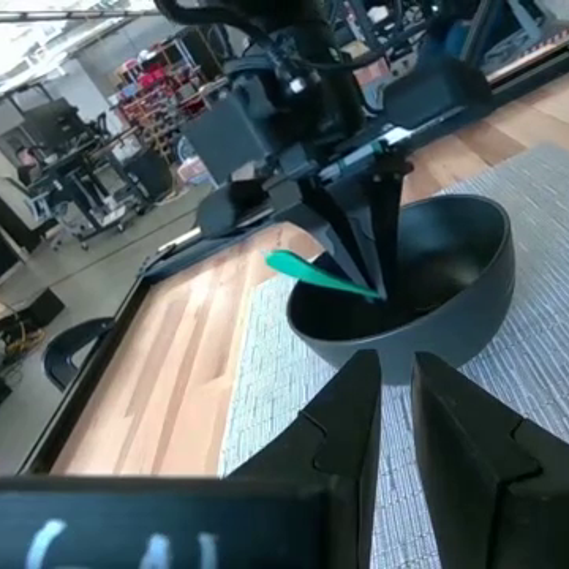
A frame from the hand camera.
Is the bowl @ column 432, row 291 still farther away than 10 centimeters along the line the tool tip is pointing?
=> Yes
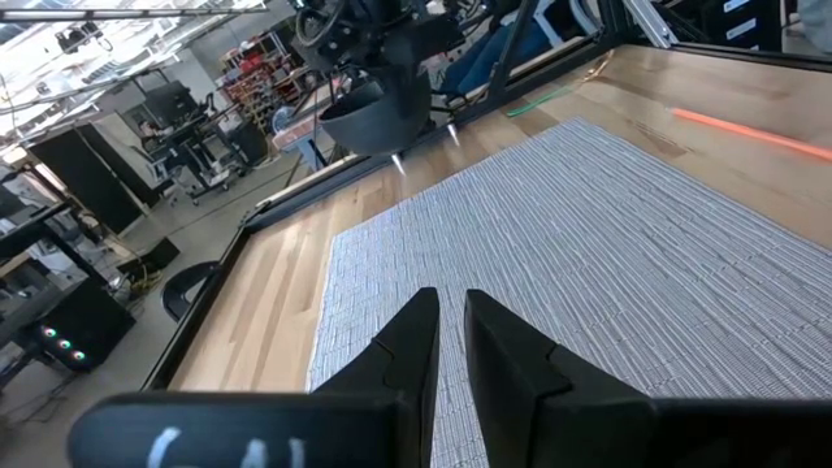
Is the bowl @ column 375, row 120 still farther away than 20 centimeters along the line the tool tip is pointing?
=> Yes
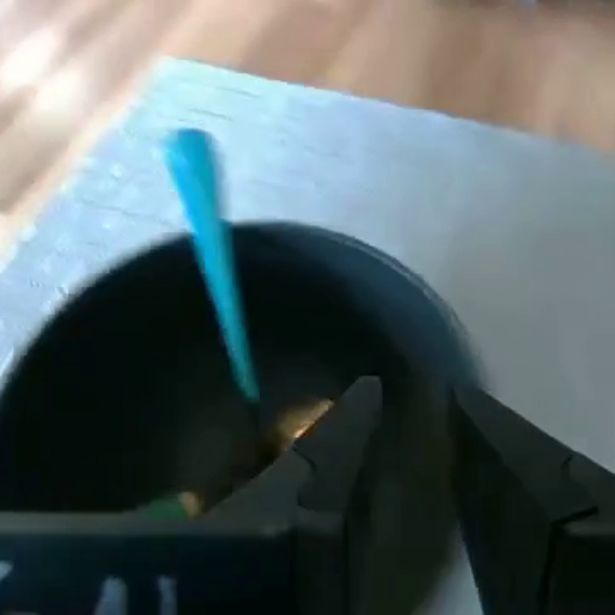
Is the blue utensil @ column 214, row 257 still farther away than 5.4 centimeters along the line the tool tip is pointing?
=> Yes
